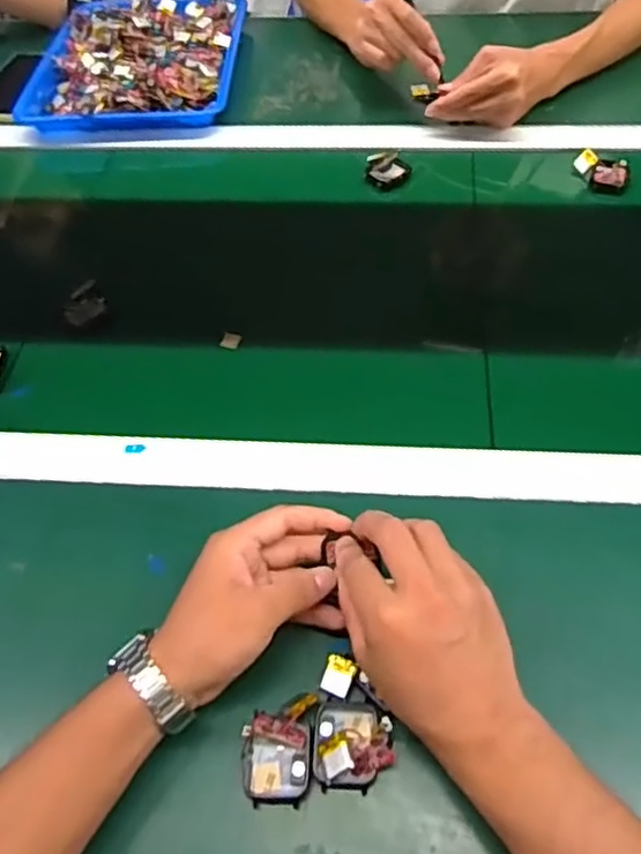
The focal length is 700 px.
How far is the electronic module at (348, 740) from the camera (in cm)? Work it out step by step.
Edge pixels: (357, 702), (356, 790)
True span: about 5.0 cm
Span in the image = sqrt((357 - 356)^2 + (790 - 702)^2) = 88 px
Depth = focal length * true span / span in the image = 700 * 5.0 / 88 = 39.8 cm
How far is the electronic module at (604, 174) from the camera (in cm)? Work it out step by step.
Edge pixels: (572, 164), (629, 181)
True span: about 6.3 cm
Span in the image = sqrt((629 - 572)^2 + (181 - 164)^2) = 59 px
Depth = focal length * true span / span in the image = 700 * 6.3 / 59 = 74.7 cm
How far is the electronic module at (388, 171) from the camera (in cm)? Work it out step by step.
Edge pixels: (364, 171), (411, 171)
True span: about 5.0 cm
Span in the image = 411 - 364 = 47 px
Depth = focal length * true span / span in the image = 700 * 5.0 / 47 = 74.5 cm
